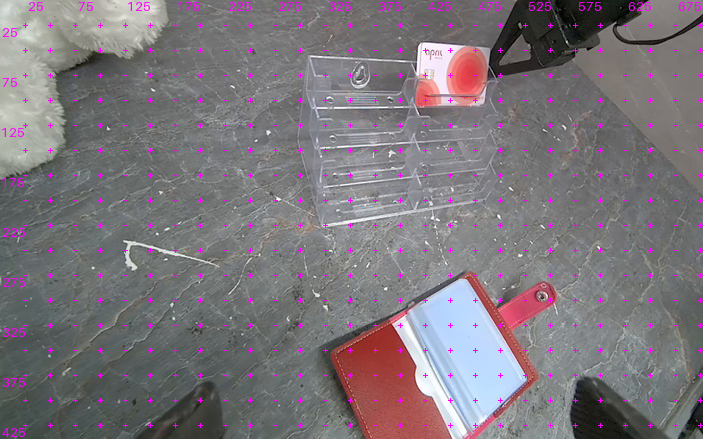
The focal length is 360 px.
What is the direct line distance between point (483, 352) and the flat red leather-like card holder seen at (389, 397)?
3.6 inches
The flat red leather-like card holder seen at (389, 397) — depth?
10.6 inches
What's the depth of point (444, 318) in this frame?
12.1 inches
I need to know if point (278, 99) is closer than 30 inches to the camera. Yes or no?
yes
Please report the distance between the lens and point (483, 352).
11.8 inches
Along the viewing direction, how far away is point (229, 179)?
13.6 inches
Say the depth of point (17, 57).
11.7 inches
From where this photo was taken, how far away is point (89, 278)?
11.1 inches
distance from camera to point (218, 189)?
13.3 inches
